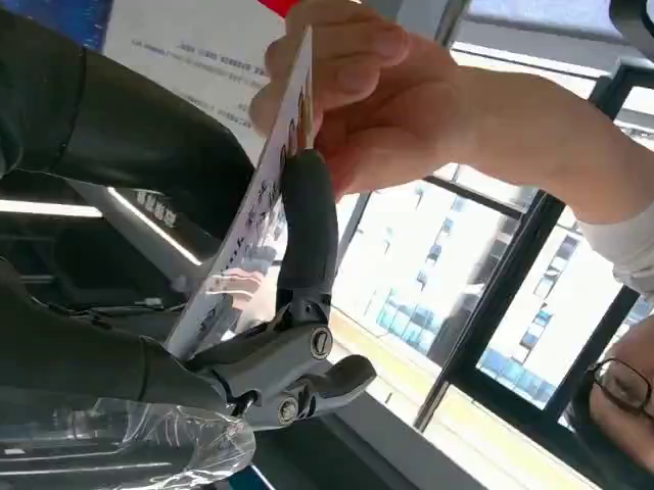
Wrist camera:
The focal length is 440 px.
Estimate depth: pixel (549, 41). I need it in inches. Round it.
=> 119 in
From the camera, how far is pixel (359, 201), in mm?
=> 3811 mm
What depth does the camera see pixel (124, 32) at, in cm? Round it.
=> 403 cm
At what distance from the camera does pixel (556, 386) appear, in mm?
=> 2977 mm
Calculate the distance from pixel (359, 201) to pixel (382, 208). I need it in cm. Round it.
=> 22 cm
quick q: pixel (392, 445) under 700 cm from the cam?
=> yes
